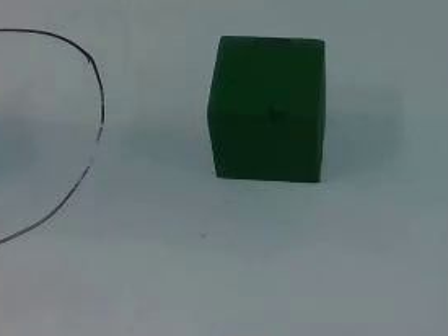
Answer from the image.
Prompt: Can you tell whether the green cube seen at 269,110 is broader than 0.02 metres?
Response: Yes

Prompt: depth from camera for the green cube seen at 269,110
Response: 0.42 metres

